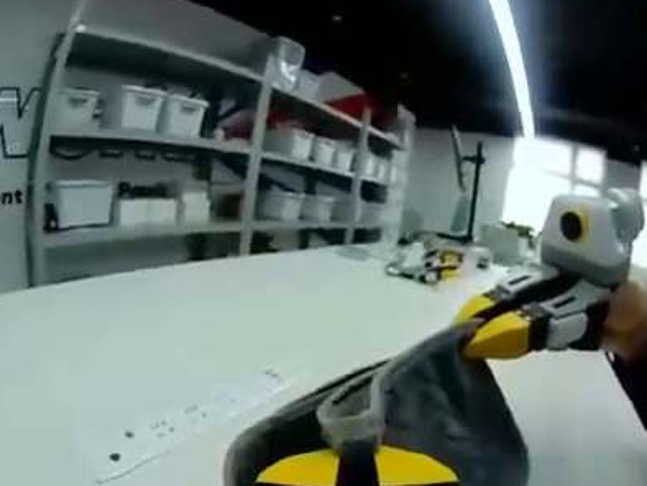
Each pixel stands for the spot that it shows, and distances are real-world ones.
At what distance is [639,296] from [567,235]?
98mm

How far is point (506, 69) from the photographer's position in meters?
3.407

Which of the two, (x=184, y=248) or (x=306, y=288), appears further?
(x=184, y=248)

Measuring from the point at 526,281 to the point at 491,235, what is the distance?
2.986m

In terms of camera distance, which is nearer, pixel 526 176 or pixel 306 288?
pixel 306 288

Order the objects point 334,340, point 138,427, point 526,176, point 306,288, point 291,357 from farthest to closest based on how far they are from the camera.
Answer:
point 526,176
point 306,288
point 334,340
point 291,357
point 138,427

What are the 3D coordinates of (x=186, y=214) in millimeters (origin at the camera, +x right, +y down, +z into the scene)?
(-981, -228, 2366)

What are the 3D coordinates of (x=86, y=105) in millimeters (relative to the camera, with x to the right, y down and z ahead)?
(-1323, -817, 1506)

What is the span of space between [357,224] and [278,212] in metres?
1.254

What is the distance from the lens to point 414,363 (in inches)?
6.63

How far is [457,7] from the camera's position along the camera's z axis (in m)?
2.434

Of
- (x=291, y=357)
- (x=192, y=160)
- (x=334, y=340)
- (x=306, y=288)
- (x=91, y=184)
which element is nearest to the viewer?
(x=291, y=357)

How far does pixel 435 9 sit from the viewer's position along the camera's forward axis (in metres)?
2.542

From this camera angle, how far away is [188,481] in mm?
213

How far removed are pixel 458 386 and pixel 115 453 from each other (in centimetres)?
28.7

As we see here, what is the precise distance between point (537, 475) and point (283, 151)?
9.616 feet

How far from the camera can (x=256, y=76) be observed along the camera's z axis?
90.30 inches

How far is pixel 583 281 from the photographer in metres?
0.222

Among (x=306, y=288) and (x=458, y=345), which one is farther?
(x=306, y=288)

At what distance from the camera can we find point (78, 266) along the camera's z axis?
200.5 centimetres

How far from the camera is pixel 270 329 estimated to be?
1.831 feet

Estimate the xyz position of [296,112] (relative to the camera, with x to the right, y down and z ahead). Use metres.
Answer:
(-0.279, -1.294, 3.271)

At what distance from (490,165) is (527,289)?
5965 millimetres
